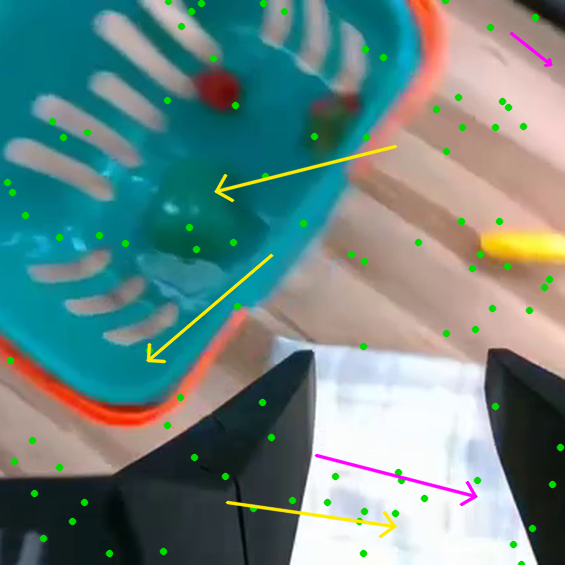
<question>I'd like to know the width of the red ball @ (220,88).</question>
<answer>2.5 centimeters.</answer>
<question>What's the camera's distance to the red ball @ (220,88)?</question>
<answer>29.4 centimeters.</answer>
